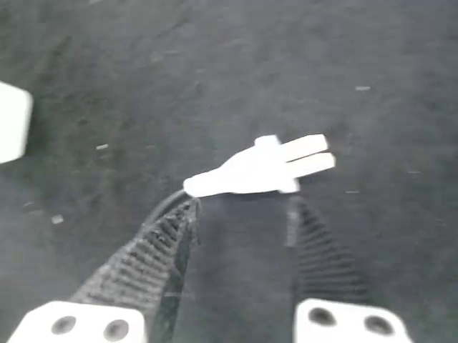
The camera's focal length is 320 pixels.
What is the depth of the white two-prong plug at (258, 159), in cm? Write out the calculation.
Physical span ≈ 2.2 cm
Endpoints: (257, 138), (260, 192)
Span in the image = √((260 - 257)² + (192 - 138)²) = 54 px
Distance = focal length · physical span / span in the image = 320 · 2.2 / 54 = 13.0 cm
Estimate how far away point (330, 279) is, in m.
0.088
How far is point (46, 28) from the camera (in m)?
0.126
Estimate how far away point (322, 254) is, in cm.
9.6
